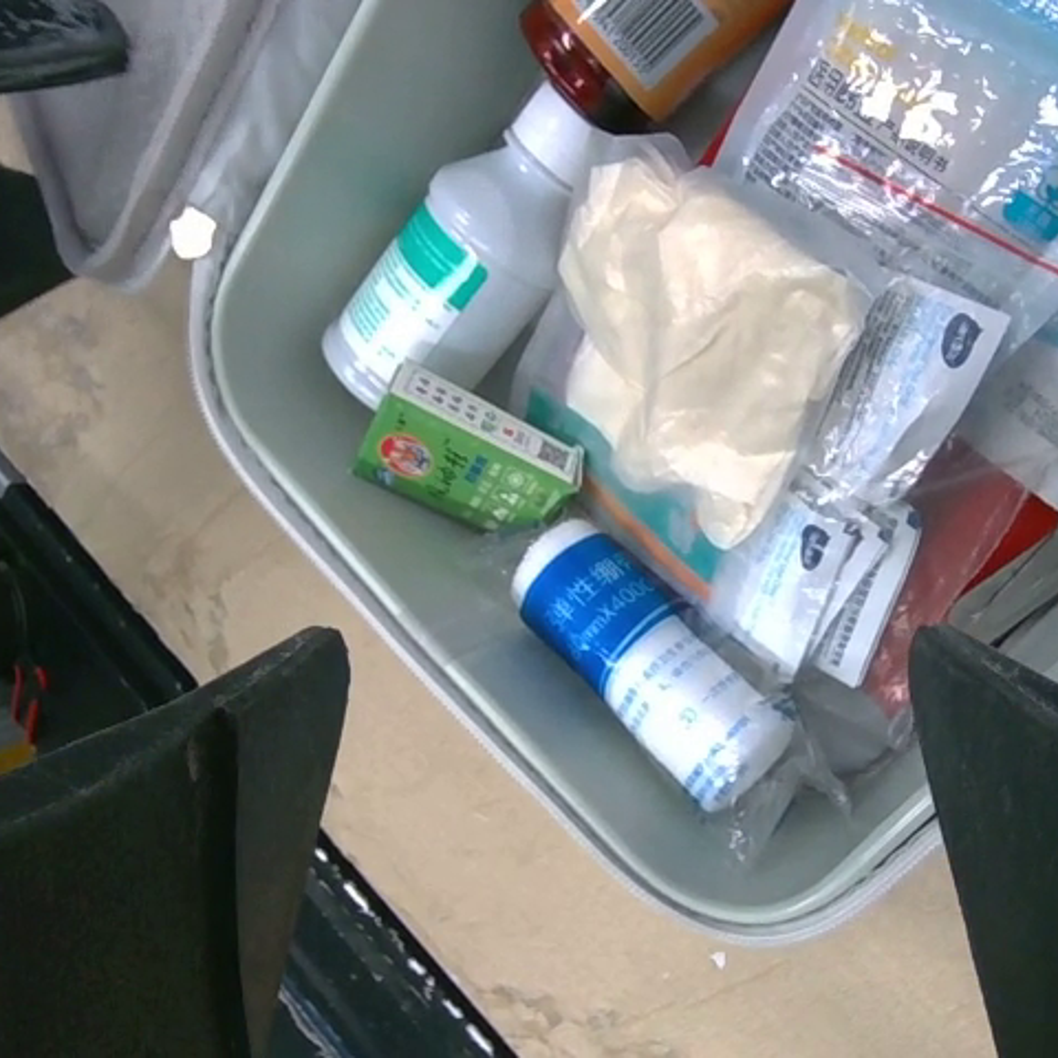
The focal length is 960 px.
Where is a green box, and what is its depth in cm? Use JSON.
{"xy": [452, 452], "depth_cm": 25.7}
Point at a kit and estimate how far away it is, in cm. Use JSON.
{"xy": [252, 155], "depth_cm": 23.5}
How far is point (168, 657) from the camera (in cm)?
40.5
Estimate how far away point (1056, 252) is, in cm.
20.0
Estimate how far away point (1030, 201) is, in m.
0.20
